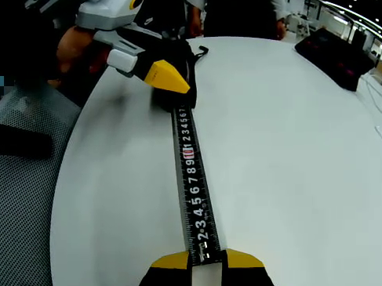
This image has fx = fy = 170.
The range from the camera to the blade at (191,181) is 129 mm.
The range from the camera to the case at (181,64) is 203 mm.
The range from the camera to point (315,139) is 176 mm.
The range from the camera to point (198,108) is 231 mm.
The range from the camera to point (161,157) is 185 mm.
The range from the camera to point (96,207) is 156 mm.
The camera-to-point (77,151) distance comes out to 217 mm.
